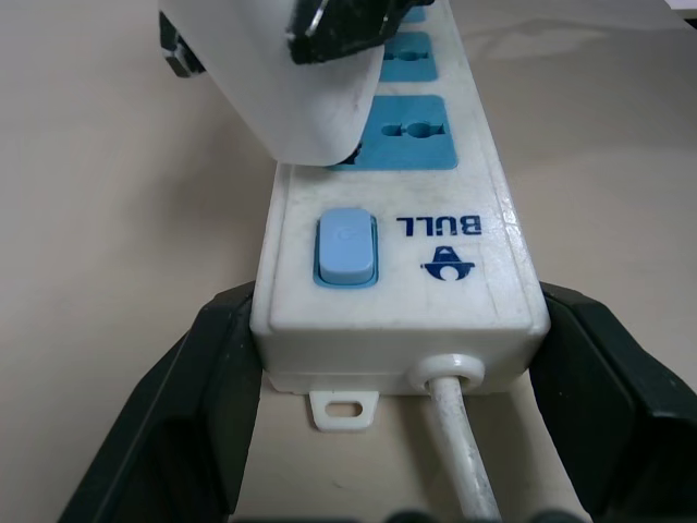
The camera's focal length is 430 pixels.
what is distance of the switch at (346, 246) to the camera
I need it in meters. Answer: 0.086 m
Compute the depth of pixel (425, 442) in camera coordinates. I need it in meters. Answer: 0.101 m
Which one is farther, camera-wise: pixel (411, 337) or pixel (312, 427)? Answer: Pixel (312, 427)
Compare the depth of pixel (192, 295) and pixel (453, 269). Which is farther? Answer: Pixel (192, 295)
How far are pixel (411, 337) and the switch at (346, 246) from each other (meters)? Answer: 0.022 m
